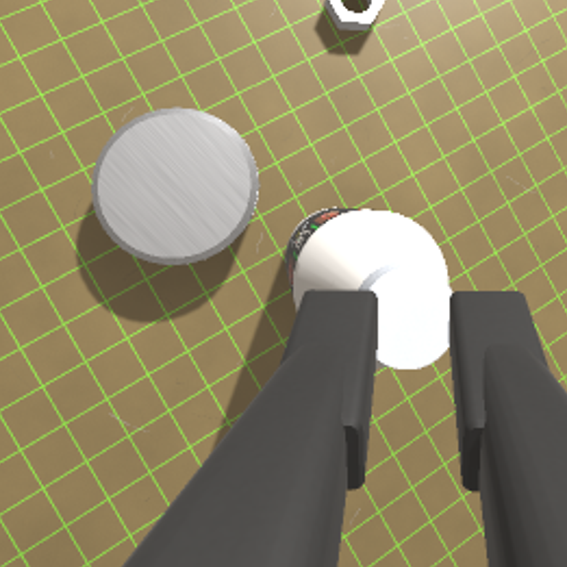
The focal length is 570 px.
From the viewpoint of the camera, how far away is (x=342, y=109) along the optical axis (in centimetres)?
34.9

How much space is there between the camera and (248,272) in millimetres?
362

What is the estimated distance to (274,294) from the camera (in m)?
0.364

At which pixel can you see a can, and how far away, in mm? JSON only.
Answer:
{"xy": [174, 185], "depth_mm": 319}

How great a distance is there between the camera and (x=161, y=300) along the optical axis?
14.30 inches

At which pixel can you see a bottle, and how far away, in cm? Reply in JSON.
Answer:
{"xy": [398, 287], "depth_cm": 16.9}

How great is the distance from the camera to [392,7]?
339 mm

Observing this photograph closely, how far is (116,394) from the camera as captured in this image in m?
0.370
